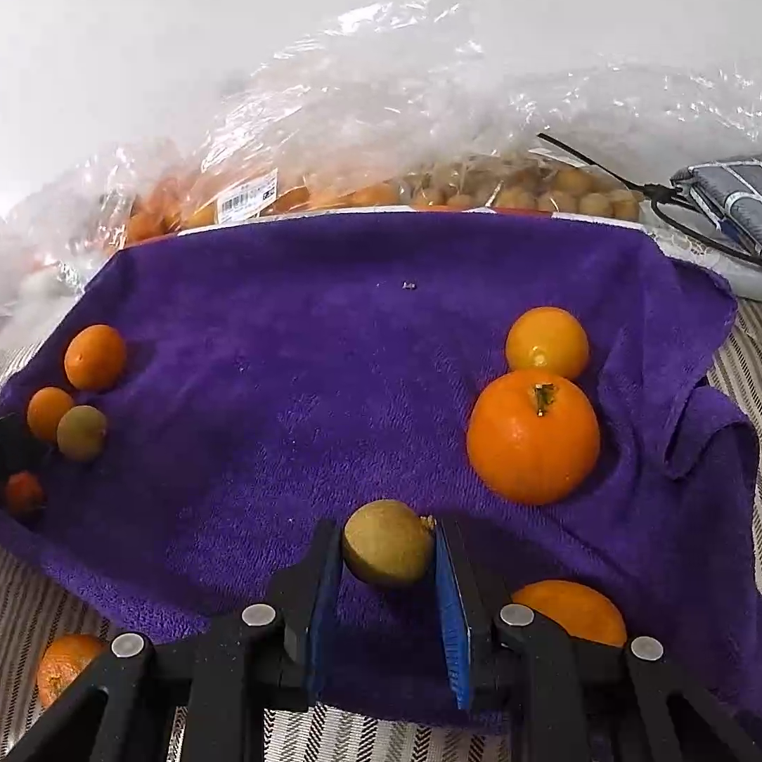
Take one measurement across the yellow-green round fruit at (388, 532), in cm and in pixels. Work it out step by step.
Physical span ~ 2.4 cm
Edge pixels: (388, 500), (388, 588)
Span in the image = 588 - 500 = 88 px
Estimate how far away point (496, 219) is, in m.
0.190
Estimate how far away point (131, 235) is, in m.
0.271
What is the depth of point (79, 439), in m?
0.164
